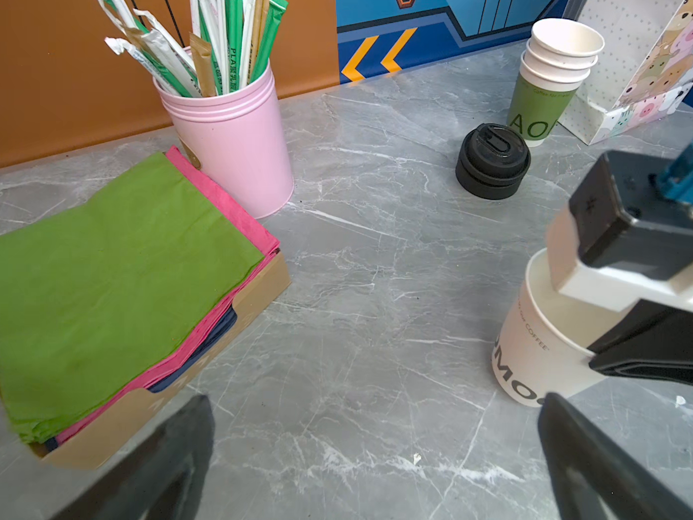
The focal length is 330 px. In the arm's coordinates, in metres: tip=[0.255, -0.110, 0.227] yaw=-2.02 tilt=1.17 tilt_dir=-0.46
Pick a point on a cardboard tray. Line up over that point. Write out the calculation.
Cardboard tray: pixel (96, 442)
Spot straight below the gripper: (365, 486)
Offset right in the image ≈ -0.200 m
Offset up in the image ≈ 0.023 m
Image right, in the arm's axes = (cos(yaw), sin(yaw)) = (cos(-2.02), sin(-2.02)) = (-0.434, -0.901)
Image up, in the arm's axes = (-sin(yaw), cos(yaw)) = (0.901, -0.434)
Move = offset right × image right + offset up × image up = -0.200 × (-0.434, -0.901) + 0.023 × (0.901, -0.434) = (0.108, 0.170) m
Goal = tip + move = (0.255, -0.110) + (0.108, 0.170) = (0.363, 0.060) m
Length of the move = √(0.108² + 0.170²) = 0.201 m
Lined up already (within 0.02 m)? 0.201 ≥ 0.02, so no
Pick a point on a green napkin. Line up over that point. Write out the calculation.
Green napkin: pixel (90, 291)
Spot straight below the gripper: (365, 486)
Offset right in the image ≈ -0.250 m
Offset up in the image ≈ 0.129 m
Image right, in the arm's axes = (cos(yaw), sin(yaw)) = (cos(-2.02), sin(-2.02)) = (-0.434, -0.901)
Image up, in the arm's axes = (-sin(yaw), cos(yaw)) = (0.901, -0.434)
Move = offset right × image right + offset up × image up = -0.250 × (-0.434, -0.901) + 0.129 × (0.901, -0.434) = (0.225, 0.169) m
Goal = tip + move = (0.255, -0.110) + (0.225, 0.169) = (0.480, 0.059) m
Length of the move = √(0.225² + 0.169²) = 0.281 m
Lined up already (within 0.02 m)? 0.281 ≥ 0.02, so no
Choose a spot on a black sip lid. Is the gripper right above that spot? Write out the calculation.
Black sip lid: pixel (493, 162)
Spot straight below the gripper: (365, 486)
Offset right in the image ≈ 0.153 m
Offset up in the image ≈ 0.298 m
Image right, in the arm's axes = (cos(yaw), sin(yaw)) = (cos(-2.02), sin(-2.02)) = (-0.434, -0.901)
Image up, in the arm's axes = (-sin(yaw), cos(yaw)) = (0.901, -0.434)
Move = offset right × image right + offset up × image up = 0.153 × (-0.434, -0.901) + 0.298 × (0.901, -0.434) = (0.202, -0.267) m
Goal = tip + move = (0.255, -0.110) + (0.202, -0.267) = (0.457, -0.377) m
Length of the move = √(0.202² + (-0.267)²) = 0.335 m
Lined up (within 0.02 m)? 0.335 ≥ 0.02, so no
